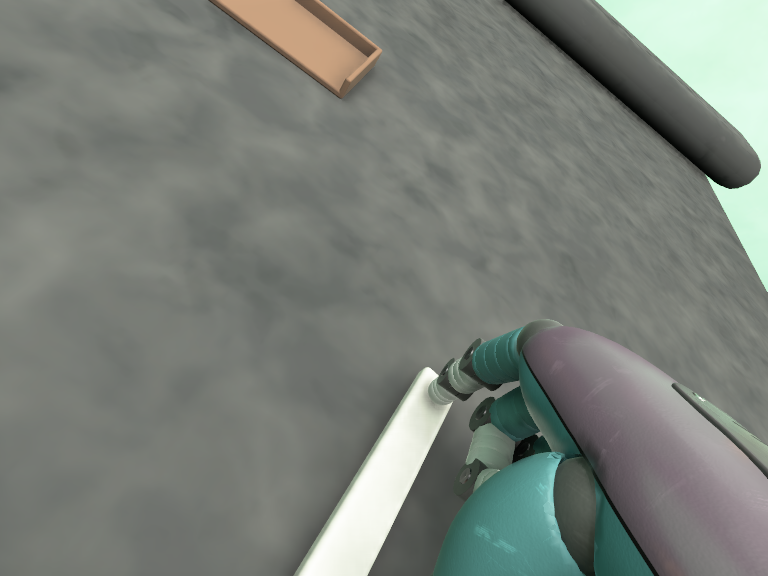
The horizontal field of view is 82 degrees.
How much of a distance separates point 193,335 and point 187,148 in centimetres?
11.2

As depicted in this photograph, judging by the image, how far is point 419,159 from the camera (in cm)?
36.4

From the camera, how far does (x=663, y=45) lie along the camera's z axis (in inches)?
85.37

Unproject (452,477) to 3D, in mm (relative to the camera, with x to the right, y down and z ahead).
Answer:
(33, 90, 212)

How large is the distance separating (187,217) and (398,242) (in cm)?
12.8

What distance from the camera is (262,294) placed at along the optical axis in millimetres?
213

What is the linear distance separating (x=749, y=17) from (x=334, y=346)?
276.2 cm

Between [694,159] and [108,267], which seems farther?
[694,159]

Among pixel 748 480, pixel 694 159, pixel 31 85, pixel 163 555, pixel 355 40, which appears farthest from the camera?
pixel 694 159

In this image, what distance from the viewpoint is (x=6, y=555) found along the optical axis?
4.82 inches

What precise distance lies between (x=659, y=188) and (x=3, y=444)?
84.3cm

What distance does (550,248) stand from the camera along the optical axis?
39.9 cm

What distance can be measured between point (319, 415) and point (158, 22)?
0.269 m

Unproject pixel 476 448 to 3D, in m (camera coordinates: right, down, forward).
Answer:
(0.034, 0.059, 0.164)

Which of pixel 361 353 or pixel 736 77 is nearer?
pixel 361 353

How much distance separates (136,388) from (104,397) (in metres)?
0.010

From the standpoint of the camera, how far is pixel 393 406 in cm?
21.7

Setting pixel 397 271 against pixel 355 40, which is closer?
pixel 397 271

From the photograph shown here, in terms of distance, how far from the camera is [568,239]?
1.412 feet

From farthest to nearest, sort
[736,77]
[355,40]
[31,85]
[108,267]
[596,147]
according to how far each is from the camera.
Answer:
[736,77] → [596,147] → [355,40] → [31,85] → [108,267]

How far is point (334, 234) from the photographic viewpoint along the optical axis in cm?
26.2

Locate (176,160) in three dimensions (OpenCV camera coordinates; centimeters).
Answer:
(-10.7, -6.6, 23.0)

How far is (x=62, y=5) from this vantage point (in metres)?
0.249
